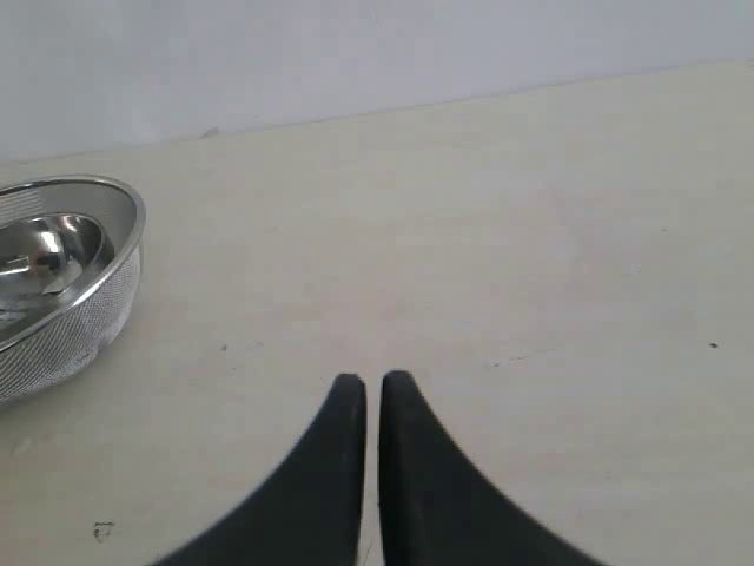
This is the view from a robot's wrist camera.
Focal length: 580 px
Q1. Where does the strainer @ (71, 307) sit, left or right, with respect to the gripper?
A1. Left

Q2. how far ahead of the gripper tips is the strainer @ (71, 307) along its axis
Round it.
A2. About 0.19 m

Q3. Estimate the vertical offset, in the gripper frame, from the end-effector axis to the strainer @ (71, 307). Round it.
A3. Down 0.06 m

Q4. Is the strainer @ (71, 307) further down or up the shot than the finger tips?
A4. Up

